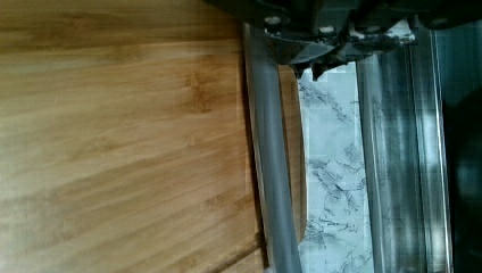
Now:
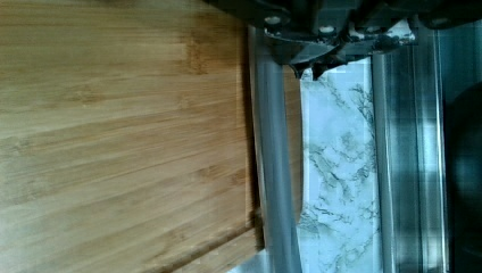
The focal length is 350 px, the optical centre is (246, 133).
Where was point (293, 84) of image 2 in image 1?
[293, 109]
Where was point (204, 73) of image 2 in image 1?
[208, 110]
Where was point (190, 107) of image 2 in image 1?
[196, 143]
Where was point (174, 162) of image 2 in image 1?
[184, 195]
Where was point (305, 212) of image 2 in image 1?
[310, 224]
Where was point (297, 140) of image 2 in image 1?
[298, 162]
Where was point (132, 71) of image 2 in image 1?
[143, 118]
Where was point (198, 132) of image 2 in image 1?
[205, 165]
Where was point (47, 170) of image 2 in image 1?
[73, 215]
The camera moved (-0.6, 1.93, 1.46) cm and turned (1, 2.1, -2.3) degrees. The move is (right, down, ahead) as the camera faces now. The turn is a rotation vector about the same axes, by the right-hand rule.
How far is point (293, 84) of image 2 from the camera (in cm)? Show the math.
In image 1: (293, 109)
Lens distortion: small
With the camera's turn undone = (293, 109) rotated by (-1, -2.1, 2.3) degrees = (281, 117)
Shift in y = 117 − 84 = 33 px
Pixels from centre = 117 − 133 = -16 px
Depth = (focal length × move down − pixels from centre × move ahead) / shift = (350 × 1.93 − (-16) × 1.46) / 33 = (675.5 − (-23.36)) / 33 = 698.86 / 33 = 21.2 cm
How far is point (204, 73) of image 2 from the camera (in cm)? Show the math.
In image 1: (208, 110)
Lens distortion: small
With the camera's turn undone = (208, 110) rotated by (-1, -2.1, 2.3) degrees = (196, 114)
Shift in y = 114 − 73 = 41 px
Pixels from centre = 114 − 133 = -19 px
Depth = (focal length × move down − pixels from centre × move ahead) / shift = (350 × 1.93 − (-19) × 1.46) / 41 = (675.5 − (-27.74)) / 41 = 703.24 / 41 = 17.2 cm
